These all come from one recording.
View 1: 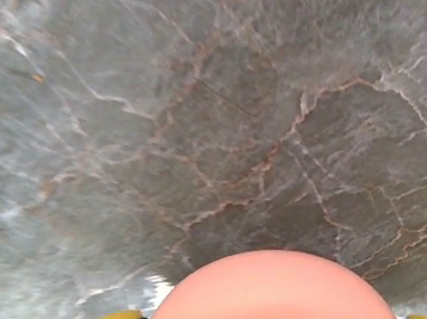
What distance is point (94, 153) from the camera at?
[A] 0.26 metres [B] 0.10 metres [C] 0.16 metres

[B] 0.10 metres

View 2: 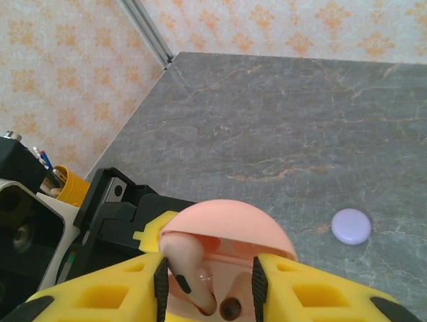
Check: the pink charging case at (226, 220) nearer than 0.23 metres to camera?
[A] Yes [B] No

[A] Yes

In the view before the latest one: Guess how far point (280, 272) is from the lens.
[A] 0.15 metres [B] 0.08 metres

[B] 0.08 metres

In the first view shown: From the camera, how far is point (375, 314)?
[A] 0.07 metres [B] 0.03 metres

[A] 0.07 metres

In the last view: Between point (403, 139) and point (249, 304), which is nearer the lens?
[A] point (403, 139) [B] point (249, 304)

[B] point (249, 304)

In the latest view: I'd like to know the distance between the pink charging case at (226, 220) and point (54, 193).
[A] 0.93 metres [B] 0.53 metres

[B] 0.53 metres

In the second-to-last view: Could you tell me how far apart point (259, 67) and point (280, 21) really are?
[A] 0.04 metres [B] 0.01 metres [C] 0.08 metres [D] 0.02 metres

[B] 0.01 metres

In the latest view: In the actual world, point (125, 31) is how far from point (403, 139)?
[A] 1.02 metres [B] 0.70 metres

[B] 0.70 metres

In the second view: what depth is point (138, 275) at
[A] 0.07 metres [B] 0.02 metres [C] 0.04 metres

[A] 0.07 metres

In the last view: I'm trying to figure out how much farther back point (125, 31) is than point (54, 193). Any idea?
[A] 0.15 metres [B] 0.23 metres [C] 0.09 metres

[B] 0.23 metres

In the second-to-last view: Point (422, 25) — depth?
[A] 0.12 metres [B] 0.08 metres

[B] 0.08 metres

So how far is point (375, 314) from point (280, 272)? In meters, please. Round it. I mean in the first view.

0.02 metres.

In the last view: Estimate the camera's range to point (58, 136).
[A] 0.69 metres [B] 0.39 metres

[A] 0.69 metres

